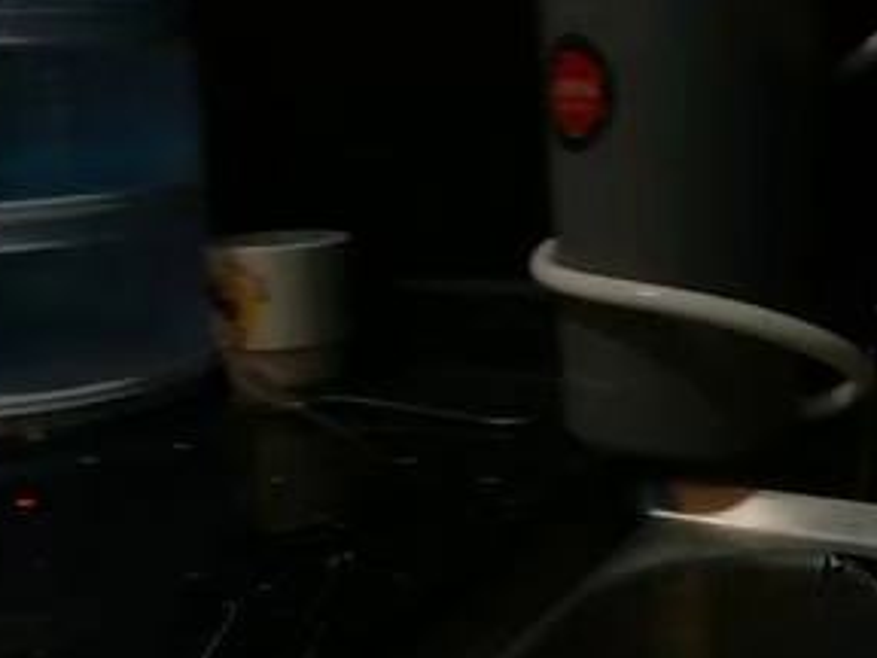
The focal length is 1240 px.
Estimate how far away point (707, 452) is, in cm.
54.0
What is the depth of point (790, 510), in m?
0.519
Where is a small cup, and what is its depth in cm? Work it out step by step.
Location: (278, 281)
Opposite edges: (278, 233), (278, 388)
Size in the image = 388 - 233 = 155 px
Real size ≈ 8.6 cm
Depth = focal length × real size / size in the image = 1240 × 8.6 / 155 = 68.8 cm
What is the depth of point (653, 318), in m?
0.521
